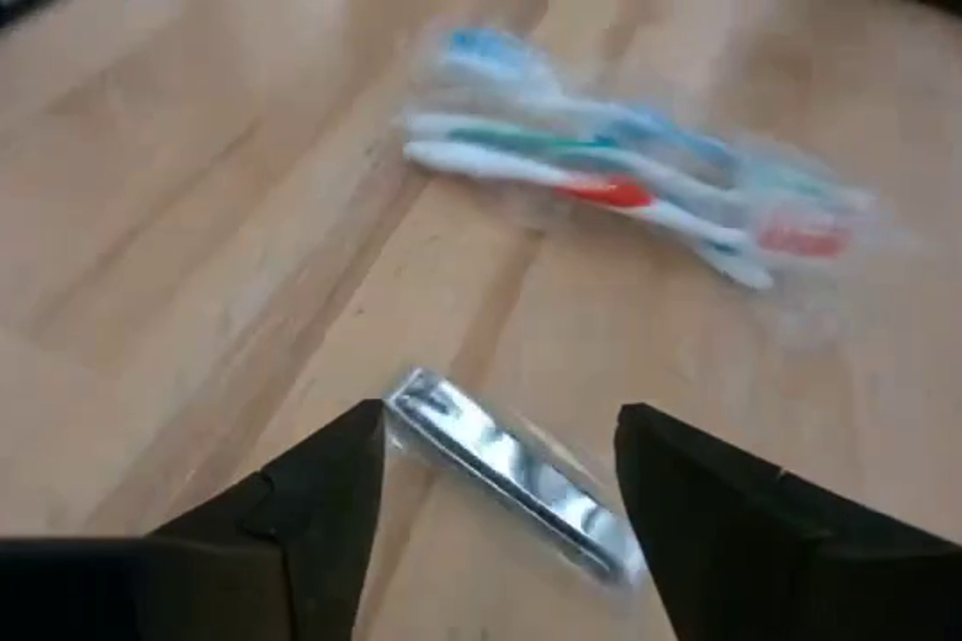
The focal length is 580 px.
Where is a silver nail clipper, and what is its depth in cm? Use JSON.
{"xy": [435, 410], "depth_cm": 14.9}
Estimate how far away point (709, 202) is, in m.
0.20
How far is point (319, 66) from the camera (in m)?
0.24
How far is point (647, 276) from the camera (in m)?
0.20
